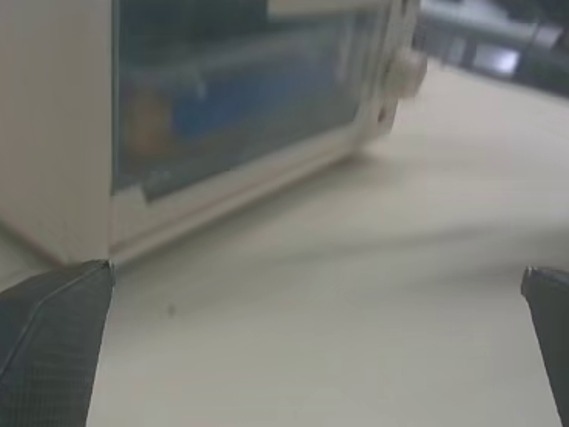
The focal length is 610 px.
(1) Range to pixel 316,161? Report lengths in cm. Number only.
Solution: 40.1
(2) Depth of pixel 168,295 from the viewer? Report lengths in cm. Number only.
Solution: 29.5
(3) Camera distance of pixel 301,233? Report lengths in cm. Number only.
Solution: 36.0
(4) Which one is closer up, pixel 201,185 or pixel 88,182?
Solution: pixel 88,182
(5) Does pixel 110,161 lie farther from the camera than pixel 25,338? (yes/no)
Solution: Yes.
